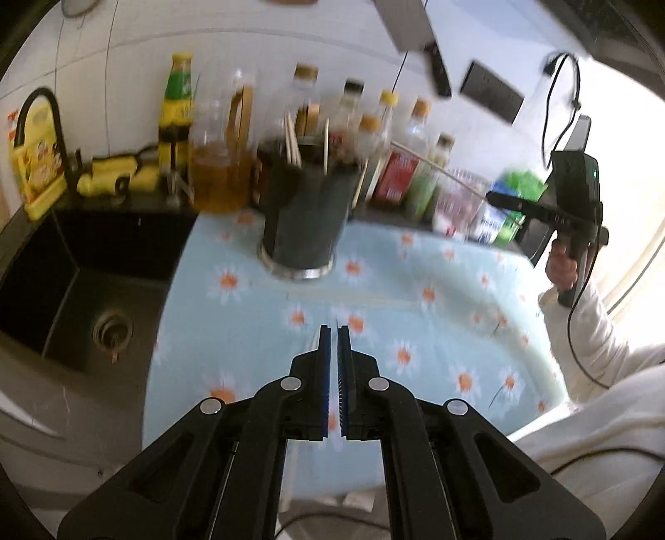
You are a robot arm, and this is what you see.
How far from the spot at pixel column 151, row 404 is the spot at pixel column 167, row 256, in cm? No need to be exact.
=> Approx. 33 cm
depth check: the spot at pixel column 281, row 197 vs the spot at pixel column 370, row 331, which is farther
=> The spot at pixel column 370, row 331
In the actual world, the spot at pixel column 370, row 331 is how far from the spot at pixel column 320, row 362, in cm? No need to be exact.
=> Approx. 24 cm
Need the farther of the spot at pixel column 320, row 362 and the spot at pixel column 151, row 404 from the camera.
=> The spot at pixel column 151, row 404
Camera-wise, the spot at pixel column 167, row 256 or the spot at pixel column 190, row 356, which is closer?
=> The spot at pixel column 190, row 356
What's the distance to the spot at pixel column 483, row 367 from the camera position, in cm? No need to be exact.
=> Approx. 32 cm
